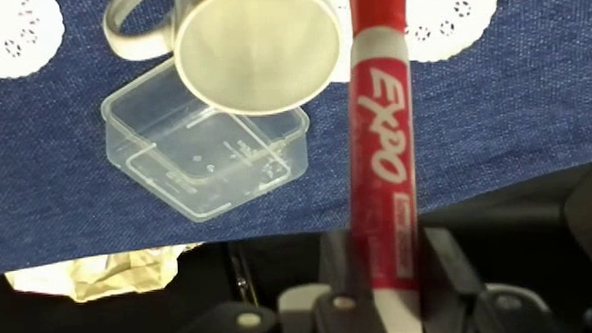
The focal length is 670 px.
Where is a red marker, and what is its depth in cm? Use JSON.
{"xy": [378, 95], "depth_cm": 18.8}
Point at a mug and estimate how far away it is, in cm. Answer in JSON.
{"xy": [247, 33], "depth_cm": 35.9}
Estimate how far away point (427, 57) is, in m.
0.49
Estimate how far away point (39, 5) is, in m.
0.45
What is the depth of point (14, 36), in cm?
46.6
